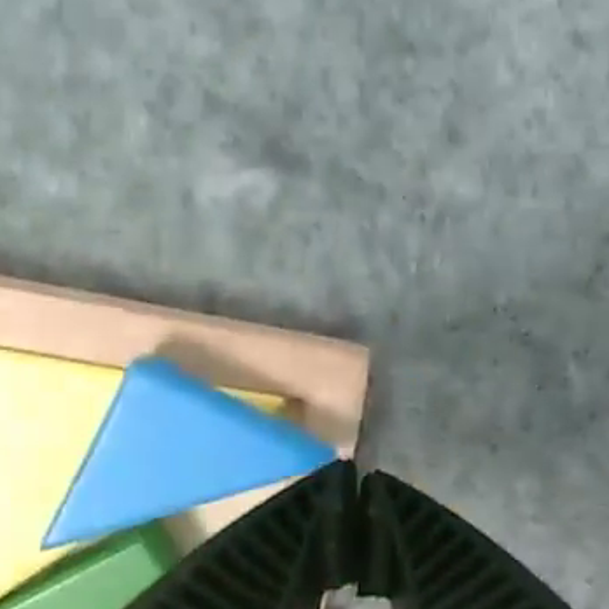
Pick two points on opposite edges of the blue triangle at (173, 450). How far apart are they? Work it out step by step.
Physical size: about 2.5 cm
Opposite edges: (146, 358), (190, 506)
Apparent size = sqrt((190 - 146)^2 + (506 - 358)^2) = 154 px
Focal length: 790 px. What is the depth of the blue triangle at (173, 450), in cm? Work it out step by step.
Depth = focal length * physical size / apparent size = 790 * 2.5 / 154 = 12.8 cm
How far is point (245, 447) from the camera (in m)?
0.127
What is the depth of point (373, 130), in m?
0.133
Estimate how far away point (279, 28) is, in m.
0.129
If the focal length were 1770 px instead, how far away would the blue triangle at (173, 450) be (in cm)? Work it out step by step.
Depth = focal length * physical size / apparent size = 1770 * 2.5 / 154 = 28.7 cm
